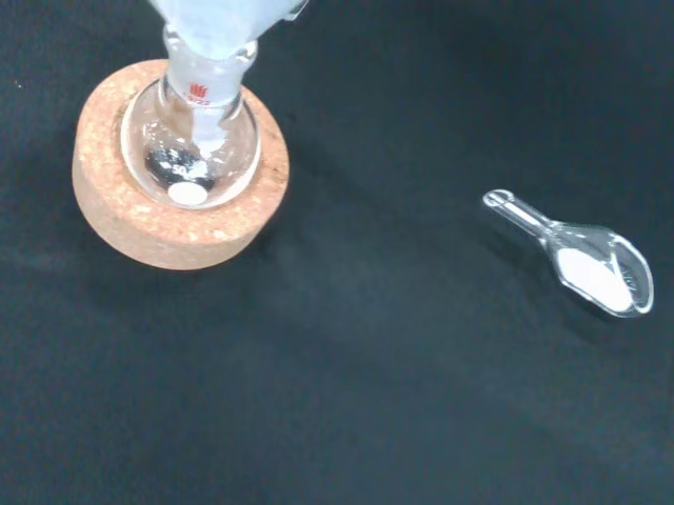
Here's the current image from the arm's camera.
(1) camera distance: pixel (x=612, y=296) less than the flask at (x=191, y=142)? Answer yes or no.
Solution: No.
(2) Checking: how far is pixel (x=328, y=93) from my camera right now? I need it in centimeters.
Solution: 32.0cm.
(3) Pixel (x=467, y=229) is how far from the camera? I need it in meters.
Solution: 0.327m.
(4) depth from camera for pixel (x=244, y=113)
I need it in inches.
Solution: 8.8in.
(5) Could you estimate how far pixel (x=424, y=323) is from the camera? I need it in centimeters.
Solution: 29.6cm.
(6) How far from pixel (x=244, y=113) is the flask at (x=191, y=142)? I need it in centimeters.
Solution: 2.1cm.
